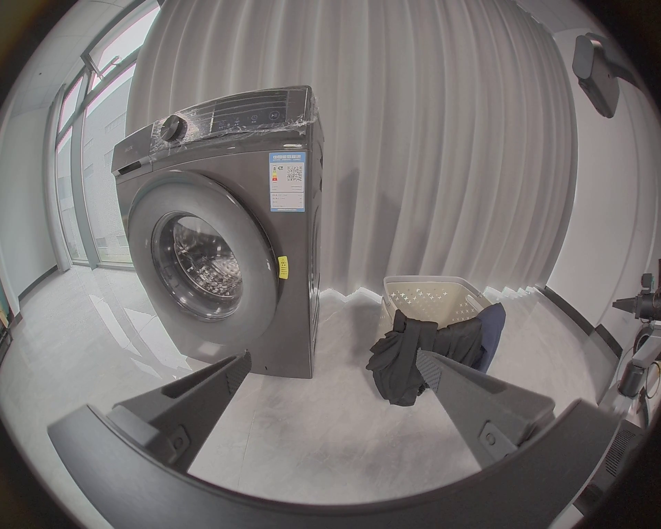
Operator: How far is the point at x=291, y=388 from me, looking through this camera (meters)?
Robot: about 0.563 m
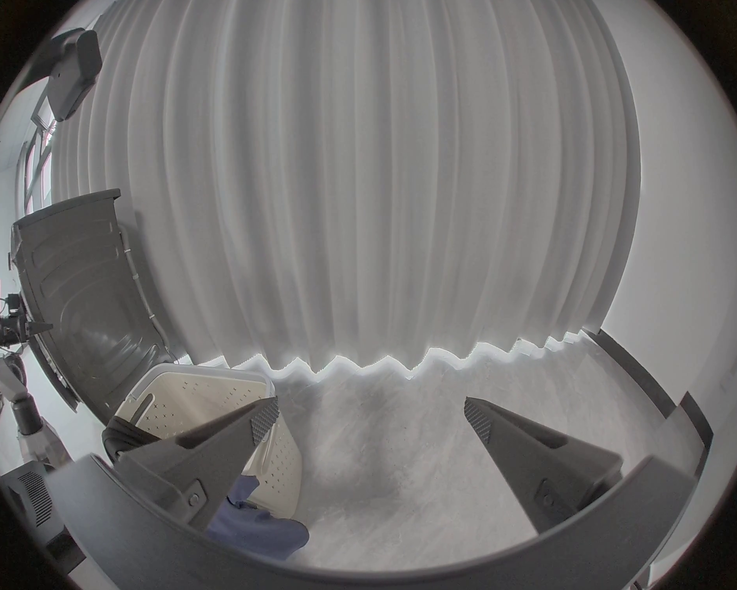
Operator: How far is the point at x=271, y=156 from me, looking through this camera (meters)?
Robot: about 0.487 m
